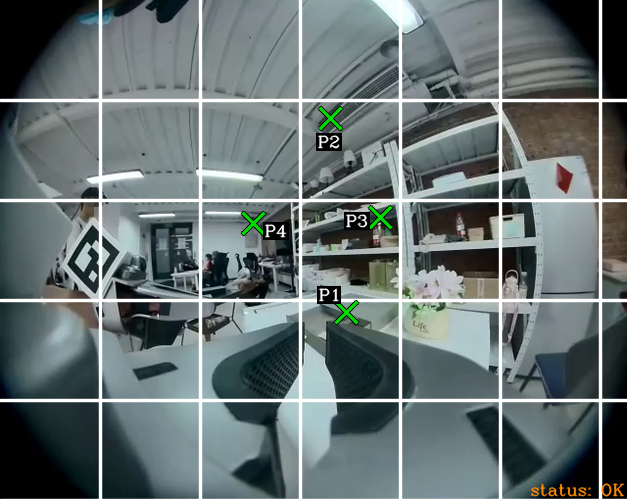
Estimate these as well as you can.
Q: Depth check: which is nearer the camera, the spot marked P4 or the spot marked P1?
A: The spot marked P1
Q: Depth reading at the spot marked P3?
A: About 1.82 metres
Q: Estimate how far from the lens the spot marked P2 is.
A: About 1.47 metres
